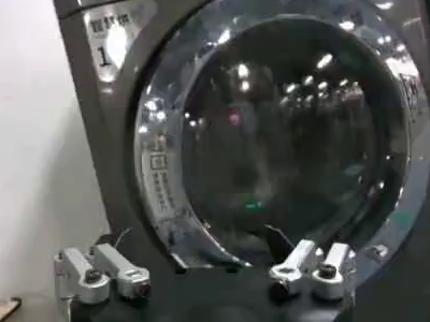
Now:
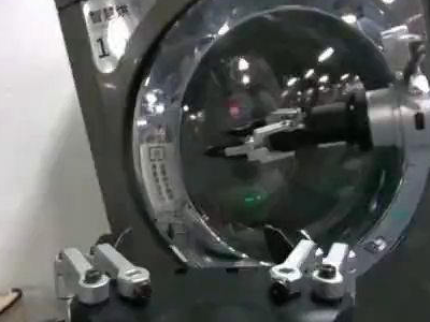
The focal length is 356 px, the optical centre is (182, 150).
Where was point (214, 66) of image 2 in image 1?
[214, 73]
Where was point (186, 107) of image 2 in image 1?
[187, 115]
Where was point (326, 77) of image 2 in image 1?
[325, 84]
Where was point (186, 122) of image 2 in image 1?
[187, 130]
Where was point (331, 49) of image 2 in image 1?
[330, 56]
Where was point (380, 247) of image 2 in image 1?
[381, 253]
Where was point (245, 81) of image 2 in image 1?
[245, 88]
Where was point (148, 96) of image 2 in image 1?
[149, 104]
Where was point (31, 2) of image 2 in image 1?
[31, 10]
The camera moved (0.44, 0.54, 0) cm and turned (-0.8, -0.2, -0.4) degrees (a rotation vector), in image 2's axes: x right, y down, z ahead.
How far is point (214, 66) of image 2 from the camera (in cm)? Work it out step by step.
Match in image 1: (214, 73)
Lens distortion: small
Corrected for the turn = (214, 73) rotated by (0.8, 0.2, 0.4) degrees = (216, 68)
Disparity in x = 216 - 214 = 2 px, too small to triangulate
Depth ~ 55.6 cm
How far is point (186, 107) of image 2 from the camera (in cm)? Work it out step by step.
Match in image 1: (187, 115)
Lens distortion: small
Corrected for the turn = (187, 115) rotated by (0.8, 0.2, 0.4) degrees = (189, 110)
Disparity in x = 189 - 186 = 3 px, too small to triangulate
Depth ~ 54.9 cm
